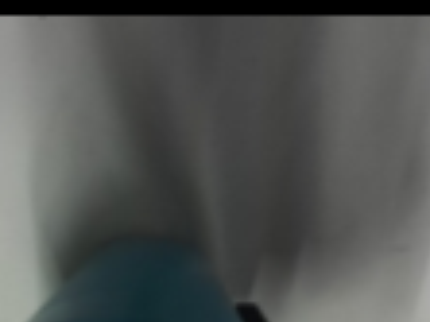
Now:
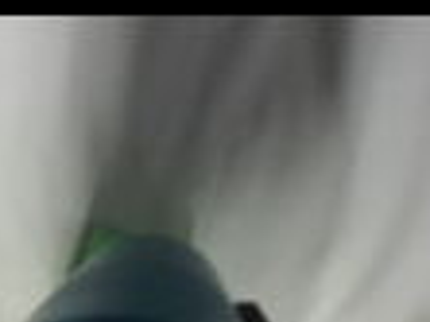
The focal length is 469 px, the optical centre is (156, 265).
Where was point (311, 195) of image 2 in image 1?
hidden
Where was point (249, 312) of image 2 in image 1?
on the gripper
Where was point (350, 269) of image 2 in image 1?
out of view
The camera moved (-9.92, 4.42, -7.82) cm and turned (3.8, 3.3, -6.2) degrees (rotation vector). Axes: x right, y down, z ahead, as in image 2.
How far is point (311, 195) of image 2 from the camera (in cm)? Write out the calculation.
In image 1: hidden, so can't triangulate
Estimated depth ≈ 25.2 cm
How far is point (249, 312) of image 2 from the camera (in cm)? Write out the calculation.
In image 1: it moves with the camera, so can't triangulate
Estimated depth ≈ 14.1 cm
